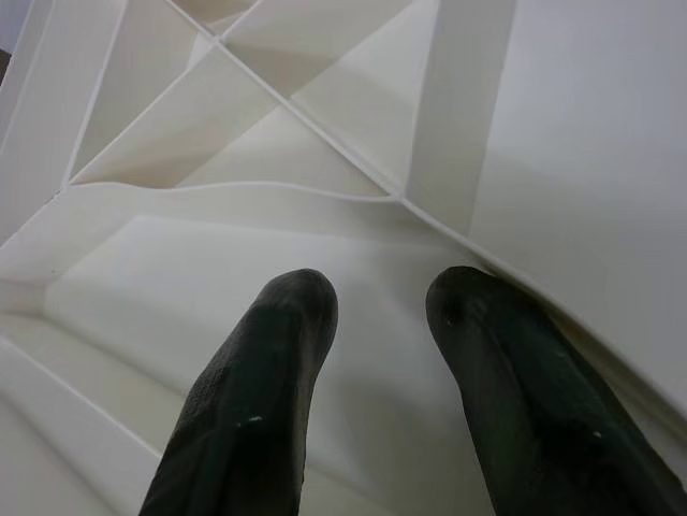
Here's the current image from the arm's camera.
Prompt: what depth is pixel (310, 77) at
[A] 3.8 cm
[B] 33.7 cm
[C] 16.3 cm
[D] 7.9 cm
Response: C

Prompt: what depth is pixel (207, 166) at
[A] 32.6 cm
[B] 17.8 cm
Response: B

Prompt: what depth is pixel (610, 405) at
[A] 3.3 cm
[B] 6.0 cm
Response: B

